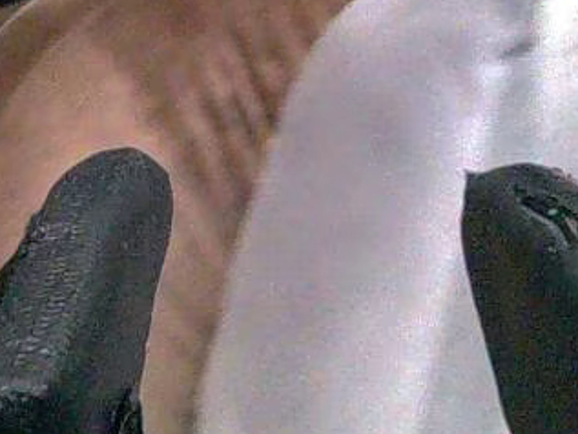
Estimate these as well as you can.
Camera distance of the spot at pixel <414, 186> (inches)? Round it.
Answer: 17 inches.
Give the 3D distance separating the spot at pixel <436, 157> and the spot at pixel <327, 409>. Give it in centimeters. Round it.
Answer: 15 centimeters.
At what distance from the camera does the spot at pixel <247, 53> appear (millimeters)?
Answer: 664 millimeters.
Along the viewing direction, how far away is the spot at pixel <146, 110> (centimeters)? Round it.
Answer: 61 centimeters.
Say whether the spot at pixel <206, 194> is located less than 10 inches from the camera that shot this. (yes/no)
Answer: No.
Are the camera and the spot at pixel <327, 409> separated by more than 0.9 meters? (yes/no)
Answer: No.
